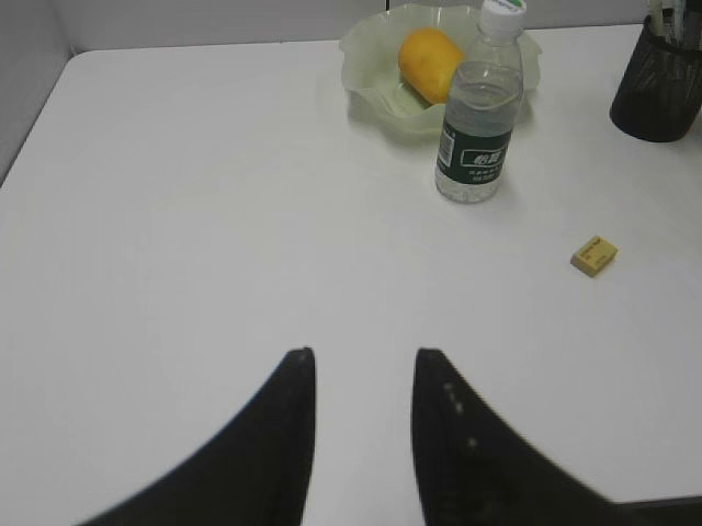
[request] If you stood beside the camera facing the same way as the lens, which side is the yellow eraser on, right or left?
[reply] Right
[request] Does hugging the left side of the frame give less or more clearance from the yellow eraser than hugging the right side?
[reply] More
[request] If the bottle at (x=486, y=92) were pushed sideways toward the image's middle, would it go right or left?
[reply] Left
[request] To crop the bottle at (x=486, y=92) out of the photo while keeping the yellow eraser, which edge should you trim from: top or bottom?
[reply] Top
[request] A graduated filter darkens the photo progressively toward its top edge. Which of the bottle at (x=486, y=92) or the yellow eraser gets darkened more?
[reply] The bottle
[request] Is the pixel column number of the bottle at (x=486, y=92) higher than that of the image's centre column?
[reply] Yes
